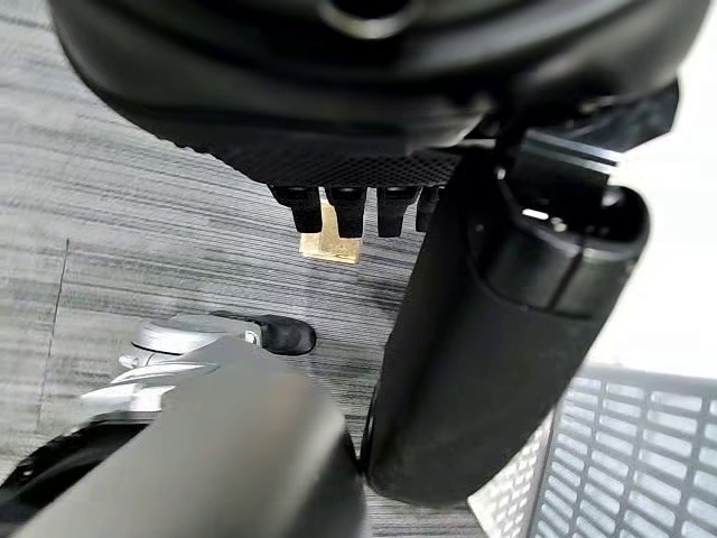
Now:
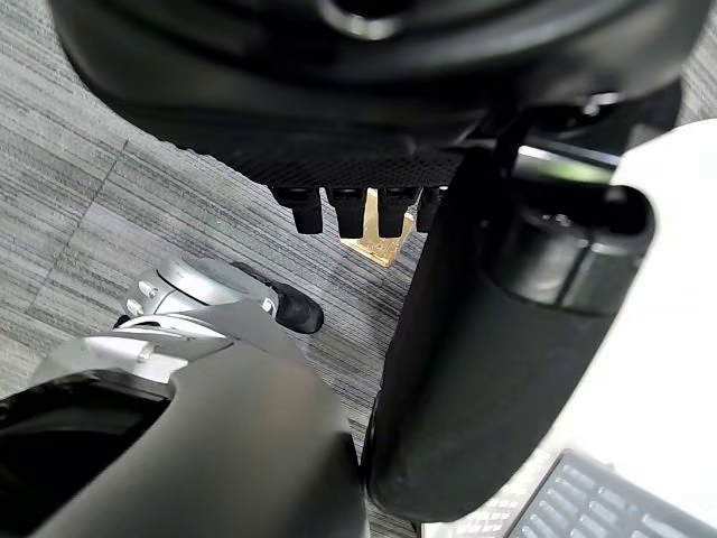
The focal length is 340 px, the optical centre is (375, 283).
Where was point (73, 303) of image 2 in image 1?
[75, 407]
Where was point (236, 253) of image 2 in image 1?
[210, 304]
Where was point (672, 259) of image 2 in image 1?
hidden
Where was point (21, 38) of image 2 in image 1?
out of view
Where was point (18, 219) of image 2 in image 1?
out of view
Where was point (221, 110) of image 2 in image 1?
on the gripper
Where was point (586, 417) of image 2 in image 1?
hidden
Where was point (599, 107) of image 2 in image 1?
on the gripper
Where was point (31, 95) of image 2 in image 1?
out of view
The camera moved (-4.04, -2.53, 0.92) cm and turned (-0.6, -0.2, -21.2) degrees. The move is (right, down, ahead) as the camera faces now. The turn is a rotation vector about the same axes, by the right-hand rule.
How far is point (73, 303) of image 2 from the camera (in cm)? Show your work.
Match in image 1: (75, 407)
Lens distortion: small
Without the rotation = (75, 407) rotated by (0.6, 0.2, 21.2) degrees = (54, 287)
Parallax in x = 54 − 73 = -19 px
Pixels from centre = 54 − 375 = -321 px
Depth = (focal length × move right − pixels from centre × move ahead) / parallax = (340 × (-4.04) − (-321) × 0.92) / (-19) = (-1373.6 − (-295.32)) / (-19) = -1078.28 / (-19) = 56.8 cm
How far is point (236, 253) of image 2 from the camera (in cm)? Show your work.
Match in image 1: (210, 304)
Lens distortion: small
Without the rotation = (210, 304) rotated by (0.6, 0.2, 21.2) degrees = (216, 240)
Parallax in x = 216 − 236 = -20 px
Pixels from centre = 216 − 375 = -159 px
Depth = (focal length × move right − pixels from centre × move ahead) / parallax = (340 × (-4.04) − (-159) × 0.92) / (-20) = (-1373.6 − (-146.28)) / (-20) = -1227.32 / (-20) = 61.4 cm
